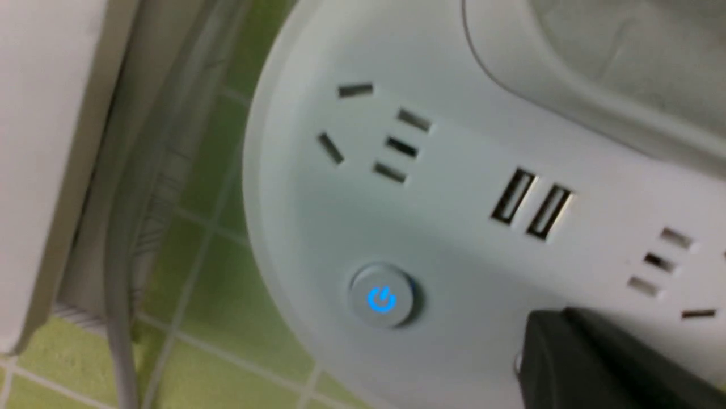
Q1. Looking at this photo, what's the depth of the surface at x=669, y=258?
A1. About 11.4 centimeters from the camera.

Q2. In this image, which is closer: the surface at x=558, y=231 or the surface at x=135, y=132?
A2. The surface at x=558, y=231 is nearer the lens.

Q3. Taking depth into account, what's the distance between the surface at x=558, y=231 and the surface at x=83, y=175?
A3. Best guess: 11.3 centimeters.

